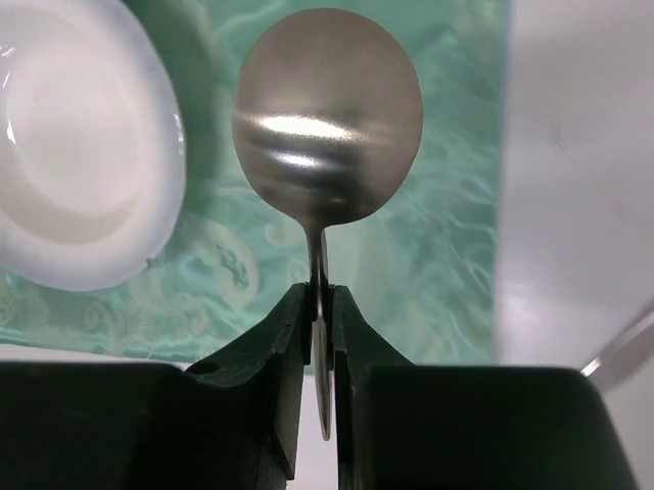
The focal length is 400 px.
Estimate how far from the lens the point at column 2, row 273 is.
A) 0.469 m
B) 0.332 m
-> B)
Which has the larger depth value, the point at column 439, row 326 or the point at column 289, row 324?
A) the point at column 289, row 324
B) the point at column 439, row 326
-> B)
quick q: the point at column 67, row 357 farther from cam than the point at column 626, row 343?
A) No
B) Yes
-> B)
What's the as-the-crow-flies distance from the point at column 289, row 324 to the point at column 439, row 326?
A) 0.345 m
B) 0.178 m
-> B)
depth of the point at column 477, row 124
A) 0.218 m
B) 0.480 m
-> A)
Guess how far the point at column 180, row 145 is from the lens.
A) 0.114 m
B) 0.447 m
C) 0.225 m
D) 0.057 m
-> C)
Estimate the true distance between the point at column 626, row 343 and the point at column 180, row 145.
A) 1.094 m
B) 0.152 m
C) 0.294 m
D) 0.567 m
-> C)
How long would a straight line from the point at column 477, row 124 to the point at column 67, row 357 be?
A) 0.374 m
B) 0.200 m
C) 0.107 m
D) 0.702 m
-> A)
